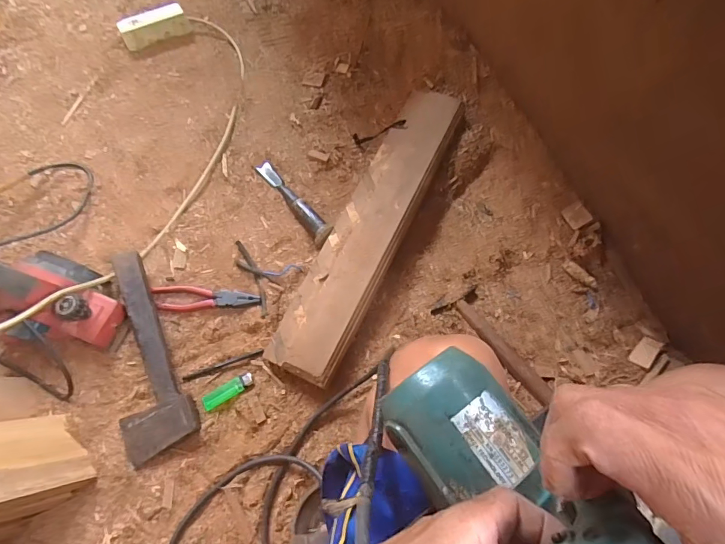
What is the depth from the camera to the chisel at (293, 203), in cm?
80.6
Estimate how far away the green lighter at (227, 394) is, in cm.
67.4
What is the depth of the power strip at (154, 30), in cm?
105.0
